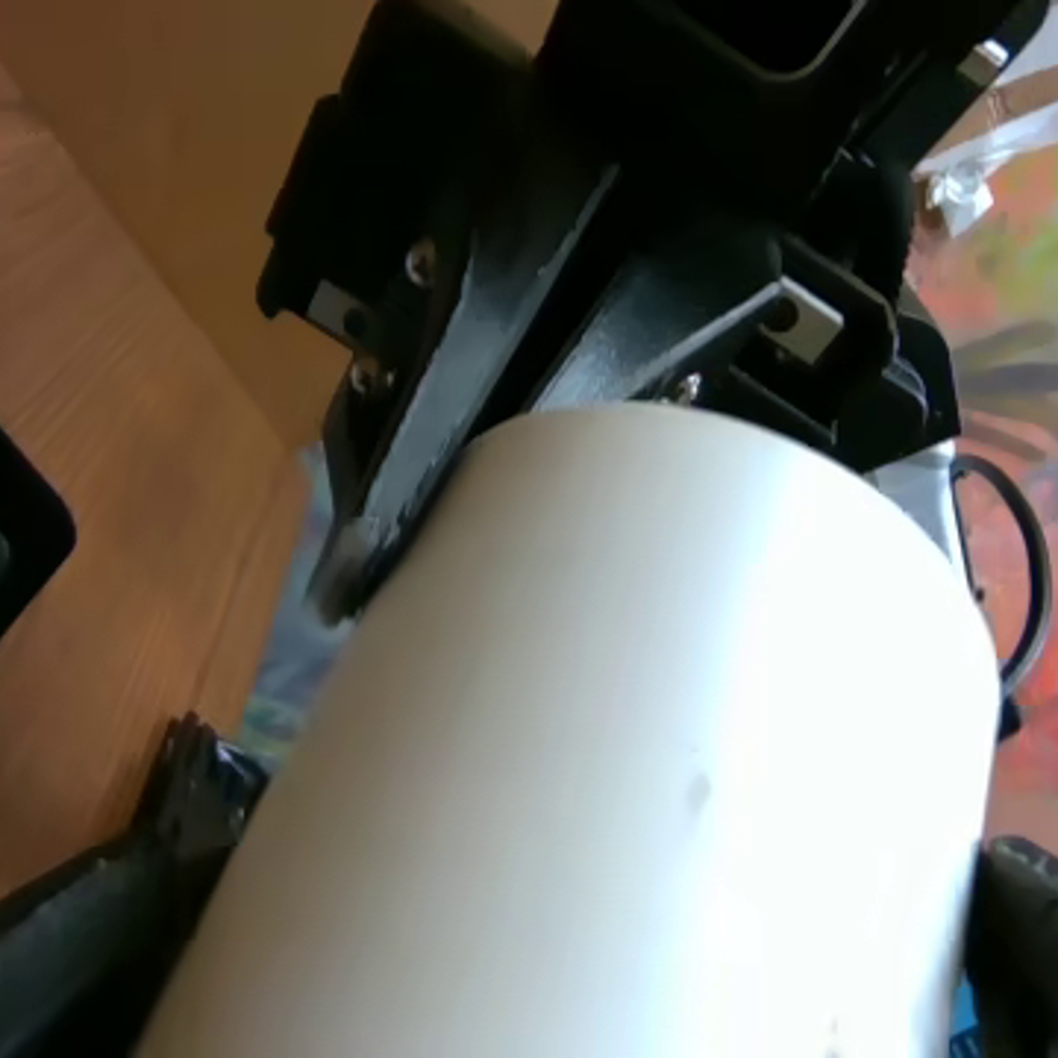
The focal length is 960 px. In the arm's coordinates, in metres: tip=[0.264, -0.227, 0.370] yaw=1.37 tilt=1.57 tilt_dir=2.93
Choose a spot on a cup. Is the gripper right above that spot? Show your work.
Cup: pixel (633, 768)
Going straight down, the gripper lands at: (566, 869)
Offset right in the image ≈ -0.022 m, after correcting for the viewing angle (in raw pixels, the point is right of the landing spot)
Offset up in the image ≈ -0.017 m, after correcting for the viewing angle (in raw pixels, the point is above the landing spot)
Image right, in the arm's axes = (cos(yaw), sin(yaw)) = (cos(1.37), sin(1.37)) = (0.199, 0.980)
Image up, in the arm's axes = (-sin(yaw), cos(yaw)) = (-0.980, 0.199)
Move = offset right · image right + offset up · image up = -0.022 · (0.199, 0.980) + (-0.017) · (-0.980, 0.199) = (0.012, -0.025) m
Goal = tip + move = (0.264, -0.227) + (0.012, -0.025) = (0.276, -0.252) m
Length of the move = √(0.012² + (-0.025)²) = 0.028 m
Lined up (within 0.02 m)? 0.028 ≥ 0.02, so no
